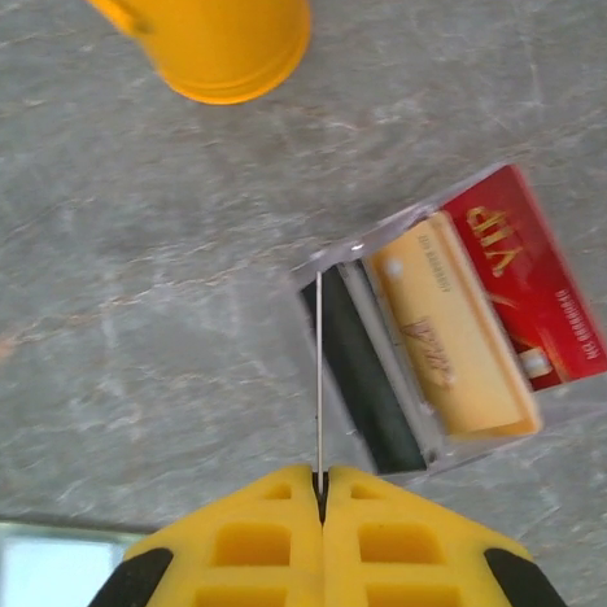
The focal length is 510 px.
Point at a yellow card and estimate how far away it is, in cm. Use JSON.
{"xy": [450, 337], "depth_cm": 20.5}
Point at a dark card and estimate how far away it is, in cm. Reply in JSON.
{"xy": [366, 376], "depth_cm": 21.1}
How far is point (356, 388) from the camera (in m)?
0.215
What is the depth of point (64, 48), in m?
0.290
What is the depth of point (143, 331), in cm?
26.9
